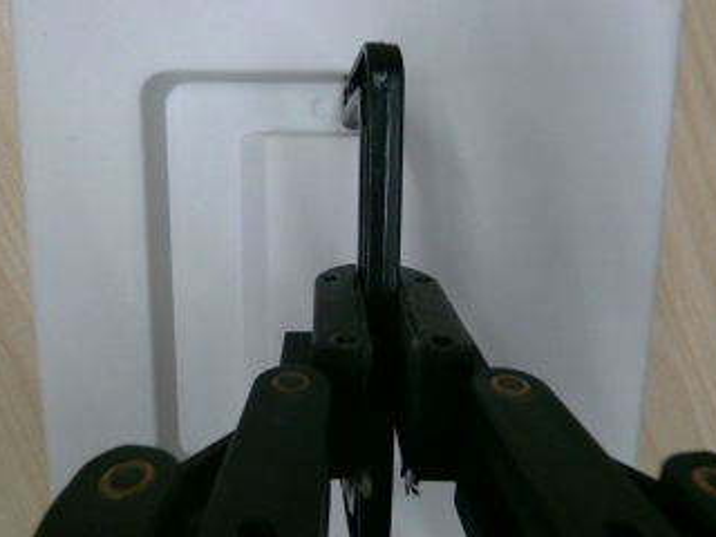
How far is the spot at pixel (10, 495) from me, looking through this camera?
0.159 m
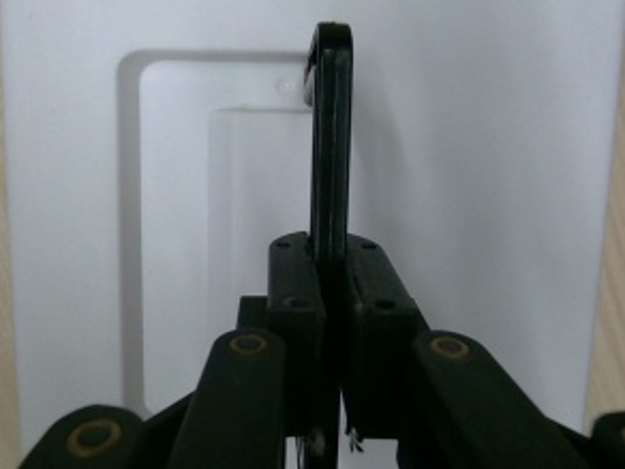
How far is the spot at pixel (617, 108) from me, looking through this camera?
0.212 m
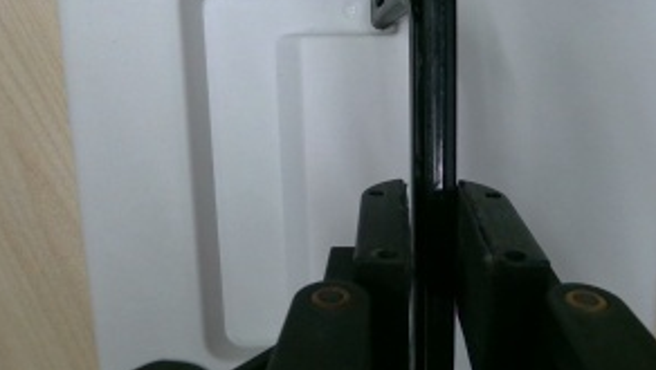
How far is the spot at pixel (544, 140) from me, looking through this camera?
0.142 m
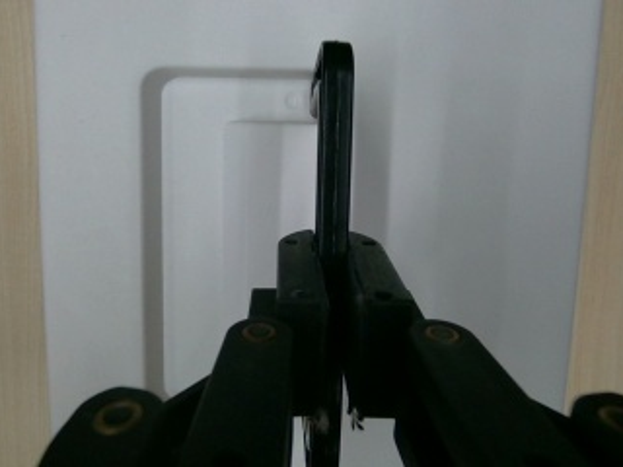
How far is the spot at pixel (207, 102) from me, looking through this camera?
0.270 m
